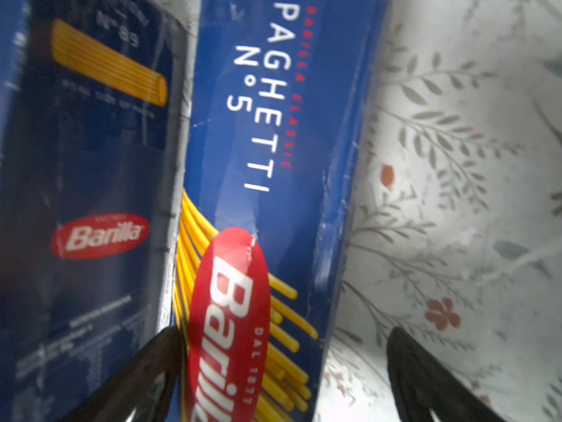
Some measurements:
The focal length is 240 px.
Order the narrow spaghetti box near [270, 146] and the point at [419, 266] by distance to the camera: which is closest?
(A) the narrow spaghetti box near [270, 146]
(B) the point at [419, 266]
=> A
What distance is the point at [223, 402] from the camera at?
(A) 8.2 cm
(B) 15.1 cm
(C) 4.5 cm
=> A
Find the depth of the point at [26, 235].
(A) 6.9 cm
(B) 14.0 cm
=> A
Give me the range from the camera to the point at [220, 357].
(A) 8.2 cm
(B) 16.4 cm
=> A
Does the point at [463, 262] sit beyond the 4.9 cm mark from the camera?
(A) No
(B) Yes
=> B
